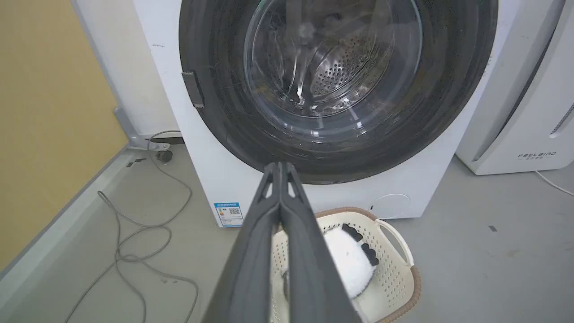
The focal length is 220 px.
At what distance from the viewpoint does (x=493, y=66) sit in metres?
0.374

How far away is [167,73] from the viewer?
38.2cm

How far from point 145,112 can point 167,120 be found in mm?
97

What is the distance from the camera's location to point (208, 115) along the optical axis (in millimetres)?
400

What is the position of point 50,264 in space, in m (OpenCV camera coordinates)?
(-0.735, 0.342, 0.641)

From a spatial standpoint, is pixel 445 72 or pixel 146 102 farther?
pixel 146 102

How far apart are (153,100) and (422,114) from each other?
1.040m

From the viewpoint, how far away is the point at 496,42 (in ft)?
1.138

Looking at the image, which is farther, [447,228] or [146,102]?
[146,102]

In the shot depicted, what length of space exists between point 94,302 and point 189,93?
0.629m

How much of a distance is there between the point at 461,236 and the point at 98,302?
101.9cm

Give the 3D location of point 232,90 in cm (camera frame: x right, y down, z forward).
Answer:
(-9.5, -11.8, 39.4)

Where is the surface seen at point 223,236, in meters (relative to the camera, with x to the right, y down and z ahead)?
(-0.189, 0.250, 0.677)

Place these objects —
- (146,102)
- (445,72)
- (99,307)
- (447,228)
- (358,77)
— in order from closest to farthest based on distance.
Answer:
1. (445,72)
2. (358,77)
3. (99,307)
4. (447,228)
5. (146,102)

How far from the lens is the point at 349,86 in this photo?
17.62 inches

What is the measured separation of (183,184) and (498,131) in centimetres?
114.8

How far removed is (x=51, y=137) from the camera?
687 mm

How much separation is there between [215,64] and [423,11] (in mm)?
339

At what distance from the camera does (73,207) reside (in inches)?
30.07

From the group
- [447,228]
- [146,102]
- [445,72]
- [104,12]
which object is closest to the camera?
[445,72]

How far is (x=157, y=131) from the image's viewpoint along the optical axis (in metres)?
1.073

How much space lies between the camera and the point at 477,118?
745 mm

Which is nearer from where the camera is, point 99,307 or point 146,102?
point 99,307
